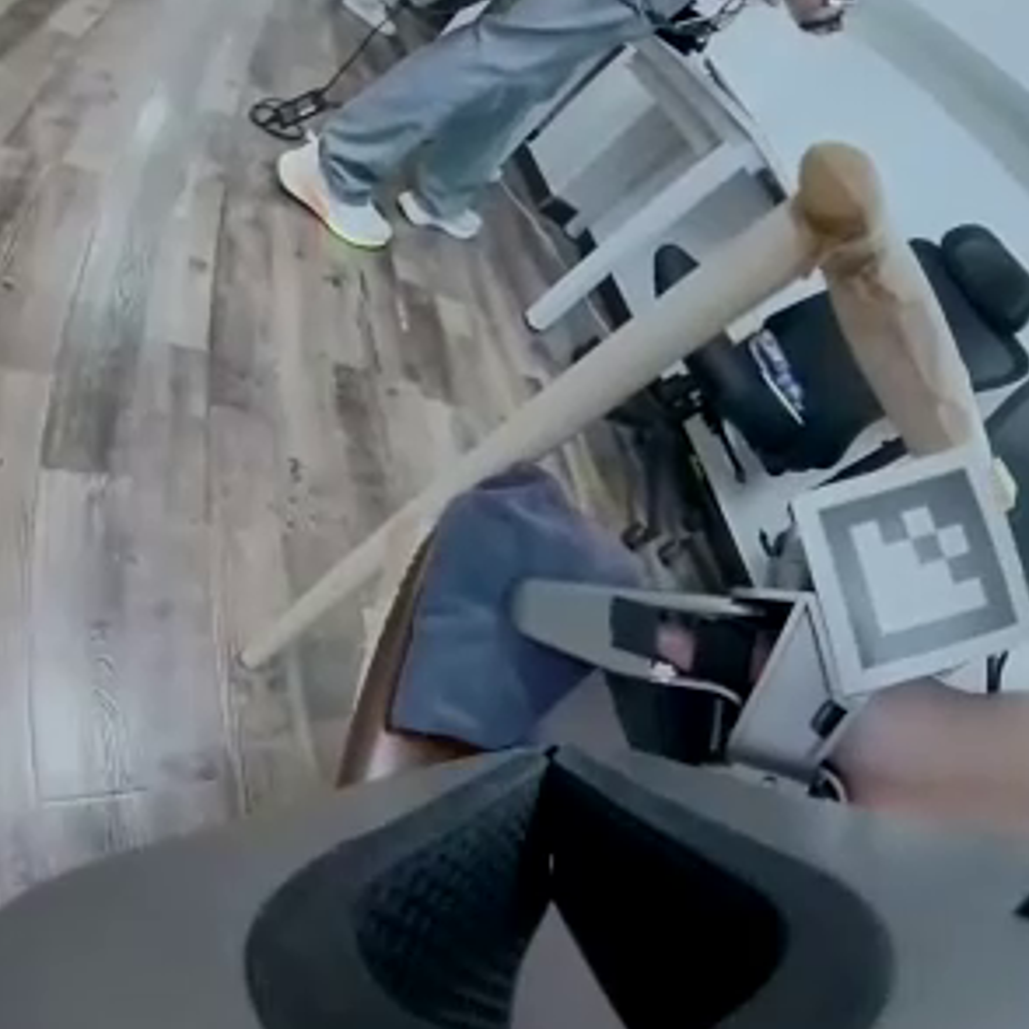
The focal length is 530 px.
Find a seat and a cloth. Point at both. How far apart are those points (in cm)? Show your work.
Seat: at (782, 372), depth ≈ 124.3 cm
Cloth: at (477, 684), depth ≈ 21.8 cm
Offset across the image ≈ 74.9 cm
Depth offset = 124.3 - 21.8 = 102.5 cm
Total distance = √(offset across the image² + depth offset²) = √(74.9² + 102.5²) = 126.9 cm
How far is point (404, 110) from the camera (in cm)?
86.0
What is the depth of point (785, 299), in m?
1.365
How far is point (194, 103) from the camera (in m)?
0.840
